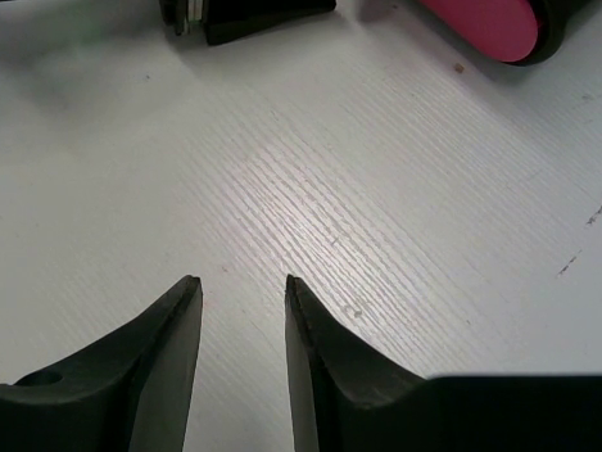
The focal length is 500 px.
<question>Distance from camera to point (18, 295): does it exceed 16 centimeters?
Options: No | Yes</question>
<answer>Yes</answer>
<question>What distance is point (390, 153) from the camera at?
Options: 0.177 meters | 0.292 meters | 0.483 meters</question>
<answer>0.292 meters</answer>
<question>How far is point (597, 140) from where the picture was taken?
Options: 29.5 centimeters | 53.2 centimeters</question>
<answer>29.5 centimeters</answer>
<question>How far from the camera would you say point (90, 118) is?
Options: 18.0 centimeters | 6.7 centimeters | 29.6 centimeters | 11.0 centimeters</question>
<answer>29.6 centimeters</answer>
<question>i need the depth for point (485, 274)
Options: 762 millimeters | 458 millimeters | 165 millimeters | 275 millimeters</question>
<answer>275 millimeters</answer>
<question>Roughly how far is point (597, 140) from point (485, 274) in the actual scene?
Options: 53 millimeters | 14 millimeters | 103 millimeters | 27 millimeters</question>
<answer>103 millimeters</answer>
